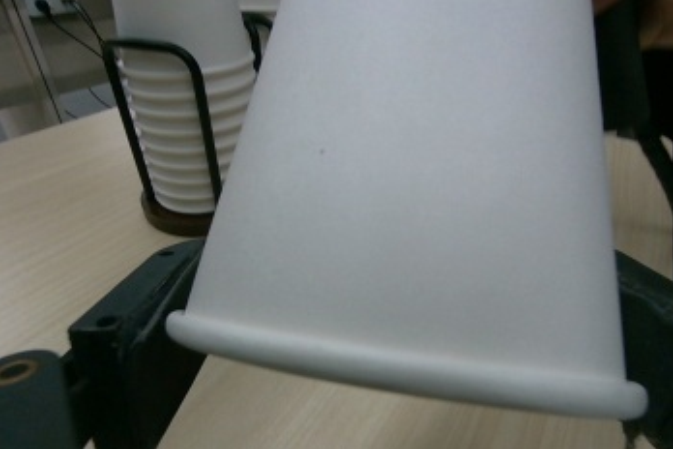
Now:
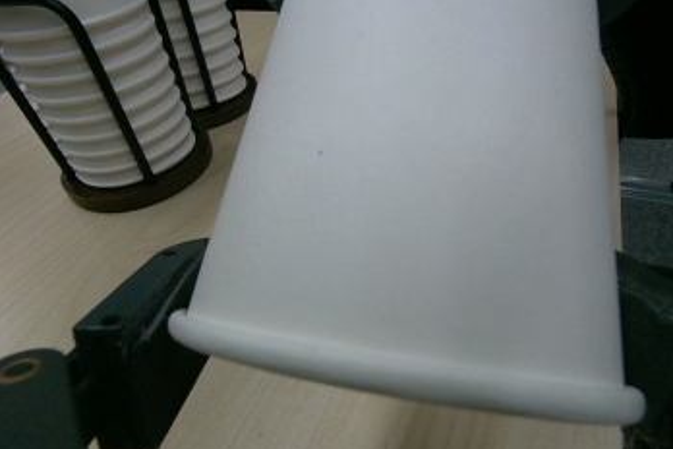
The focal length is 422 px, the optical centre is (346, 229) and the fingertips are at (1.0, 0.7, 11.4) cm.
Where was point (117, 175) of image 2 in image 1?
[193, 203]
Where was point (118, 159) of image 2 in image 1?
[199, 189]
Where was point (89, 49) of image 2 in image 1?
[201, 92]
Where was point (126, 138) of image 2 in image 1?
[210, 172]
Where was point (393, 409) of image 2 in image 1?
out of view
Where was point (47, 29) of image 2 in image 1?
[171, 73]
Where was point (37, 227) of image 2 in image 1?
[112, 238]
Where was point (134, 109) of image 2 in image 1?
[224, 148]
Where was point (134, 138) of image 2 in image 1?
[217, 172]
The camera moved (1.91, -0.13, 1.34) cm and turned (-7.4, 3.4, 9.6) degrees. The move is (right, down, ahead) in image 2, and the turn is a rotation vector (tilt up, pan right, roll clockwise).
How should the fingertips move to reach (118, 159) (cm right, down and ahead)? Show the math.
In image 1: (199, 189)
Lens distortion: small
With the camera's turn undone = (199, 189) rotated by (7.4, -3.4, -9.6) degrees = (158, 160)
Disparity in x = 158 − 118 = 40 px
Pixels from centre = 158 − 346 = -188 px
Depth = (focal length × move right − pixels from centre × move ahead) / disparity = (422 × 1.91 − (-188) × 1.34) / 40 = (806.02 − (-251.92)) / 40 = 1057.94 / 40 = 26.4 cm
Right of the camera = (x − centre x) × depth / focal length = (118 − 346) × 26.4 / 422 = -14.3 cm
Down from the camera = (y − centre y) × depth / focal length = (159 − 229) × 26.4 / 422 = -4.4 cm
From the fingertips = (right, down, depth) − fingertips = (-14.3, -4.4, 26.4) − (1.0, 0.7, 11.4) = (-15.3, -5.1, 15.0) cm
Would closing now pinch that exact spot? no
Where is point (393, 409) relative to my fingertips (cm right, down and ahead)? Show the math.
In image 1: out of view, so can't triangulate
Depth ≈ 16.9 cm
Right of the camera = (x − centre x) × depth / focal length = (393 − 346) × 16.9 / 422 = 1.9 cm
Down from the camera = (y − centre y) × depth / focal length = (409 − 229) × 16.9 / 422 = 7.2 cm
From the fingertips = (right, down, depth) − fingertips = (1.9, 7.2, 16.9) − (1.0, 0.7, 11.4) = (0.9, 6.5, 5.5) cm
Would closing now pinch that exact spot? no
